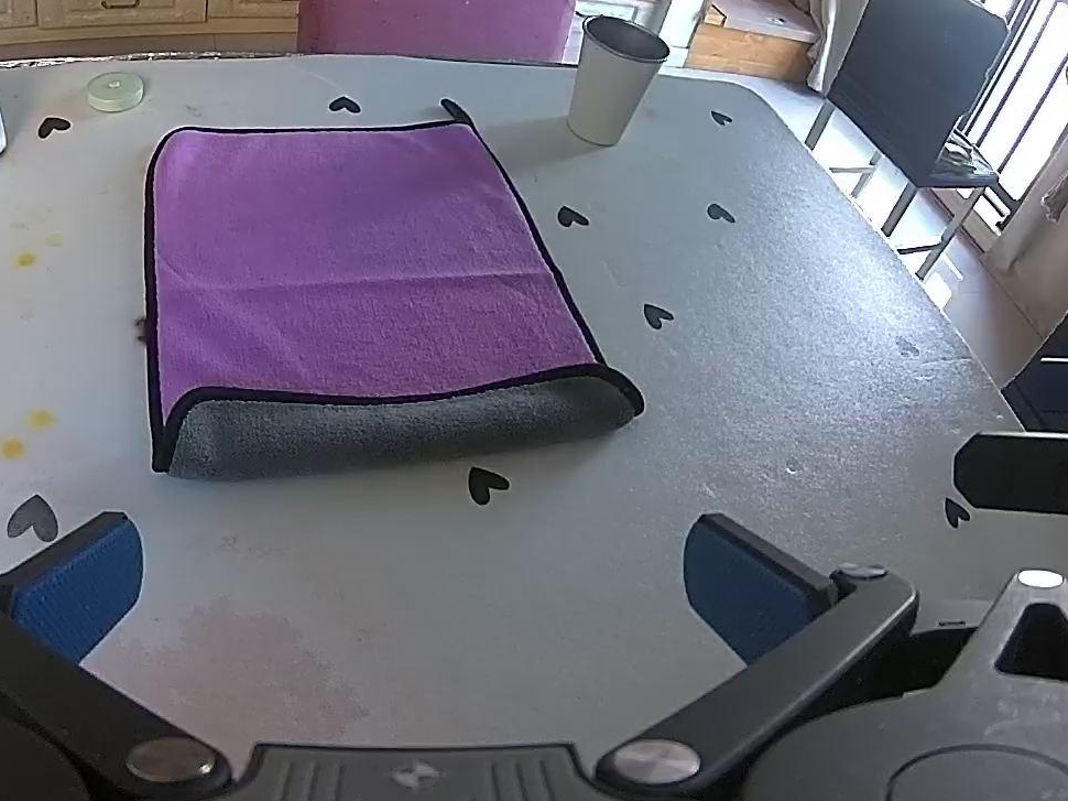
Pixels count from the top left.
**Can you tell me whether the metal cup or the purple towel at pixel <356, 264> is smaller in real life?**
The metal cup

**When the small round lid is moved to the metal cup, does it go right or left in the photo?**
Right

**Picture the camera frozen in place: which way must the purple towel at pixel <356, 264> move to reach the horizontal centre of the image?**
Right

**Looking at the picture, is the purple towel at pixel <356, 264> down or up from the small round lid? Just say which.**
Down

